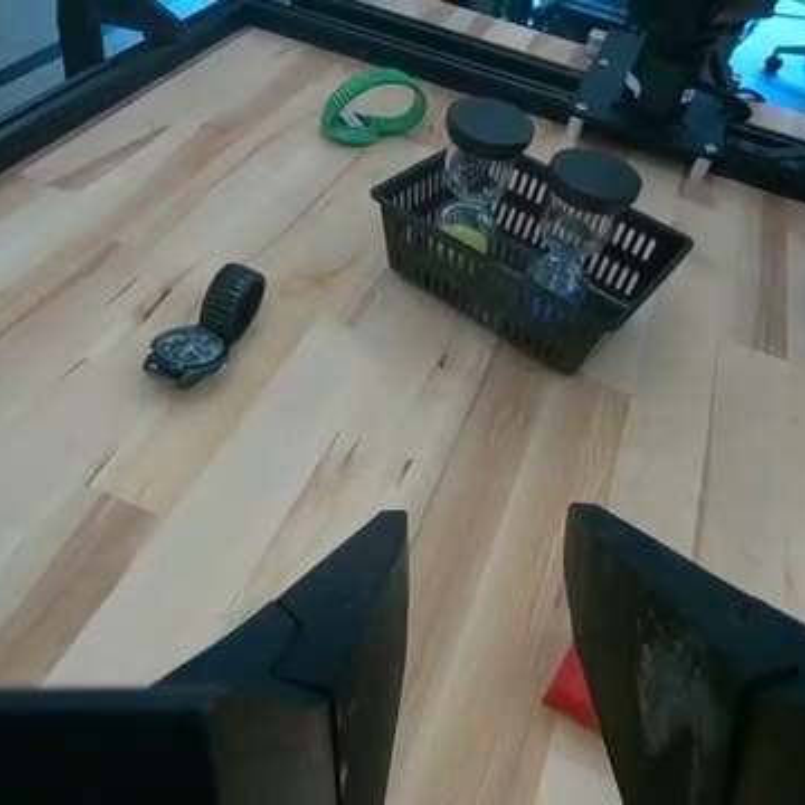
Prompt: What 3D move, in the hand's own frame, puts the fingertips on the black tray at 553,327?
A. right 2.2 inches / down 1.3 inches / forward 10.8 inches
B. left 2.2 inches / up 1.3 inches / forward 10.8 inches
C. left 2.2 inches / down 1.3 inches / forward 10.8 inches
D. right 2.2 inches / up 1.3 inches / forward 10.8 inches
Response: A. right 2.2 inches / down 1.3 inches / forward 10.8 inches

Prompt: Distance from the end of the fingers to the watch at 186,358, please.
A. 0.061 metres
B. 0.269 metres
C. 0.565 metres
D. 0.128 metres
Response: B. 0.269 metres

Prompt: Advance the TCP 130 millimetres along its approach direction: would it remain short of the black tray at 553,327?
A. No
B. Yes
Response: B. Yes

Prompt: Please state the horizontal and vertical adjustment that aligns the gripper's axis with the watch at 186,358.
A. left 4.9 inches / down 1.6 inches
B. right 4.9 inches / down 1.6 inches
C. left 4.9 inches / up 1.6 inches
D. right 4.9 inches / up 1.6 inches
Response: A. left 4.9 inches / down 1.6 inches

